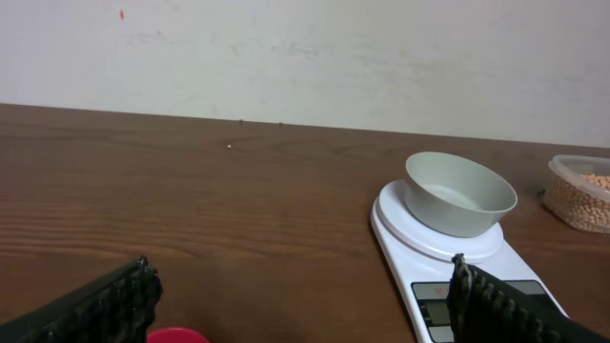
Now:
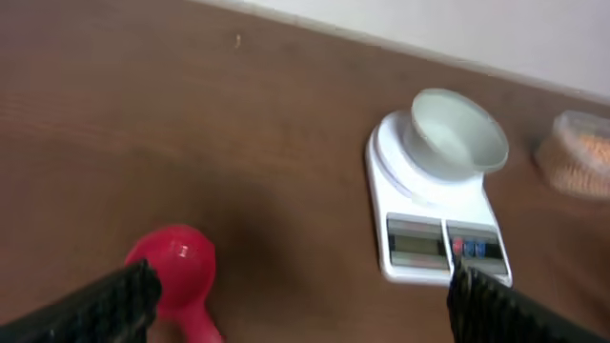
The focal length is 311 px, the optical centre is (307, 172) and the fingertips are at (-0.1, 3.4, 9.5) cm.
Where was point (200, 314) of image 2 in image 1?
out of view
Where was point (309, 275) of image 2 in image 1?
out of view
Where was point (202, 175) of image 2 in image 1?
[201, 271]
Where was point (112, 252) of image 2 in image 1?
out of view
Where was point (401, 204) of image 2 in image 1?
[424, 272]
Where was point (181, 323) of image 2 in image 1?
out of view
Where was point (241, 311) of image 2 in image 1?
out of view
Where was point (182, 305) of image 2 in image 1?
out of view
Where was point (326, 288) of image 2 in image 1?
out of view
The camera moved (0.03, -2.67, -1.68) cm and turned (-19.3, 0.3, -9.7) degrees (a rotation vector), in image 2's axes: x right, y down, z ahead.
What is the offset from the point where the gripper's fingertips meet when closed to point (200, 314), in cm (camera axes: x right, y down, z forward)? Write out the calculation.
Same point in image 1: out of view, so can't triangulate
Estimated depth: about 22.1 cm
Right of the camera = (x - centre x) * depth / focal length = (200 - 307) * 22.1 / 311 = -7.6 cm
Down from the camera = (y - centre y) * depth / focal length = (314 - 172) * 22.1 / 311 = 10.1 cm
From the fingertips = (right, down, depth) - fingertips = (-7.6, 10.1, 22.1) - (-0.1, 3.4, 9.5) = (-7.5, 6.7, 12.6) cm
Would the fingertips close on that exact spot? no
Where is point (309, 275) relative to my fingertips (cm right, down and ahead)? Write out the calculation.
Same point in image 1: out of view, so can't triangulate
Estimated depth: about 28.4 cm
Right of the camera = (x - centre x) * depth / focal length = (309 - 307) * 28.4 / 311 = 0.2 cm
Down from the camera = (y - centre y) * depth / focal length = (275 - 172) * 28.4 / 311 = 9.4 cm
From the fingertips = (right, down, depth) - fingertips = (0.2, 9.4, 28.4) - (-0.1, 3.4, 9.5) = (0.3, 6.0, 18.9) cm
Would the fingertips close on that exact spot? no
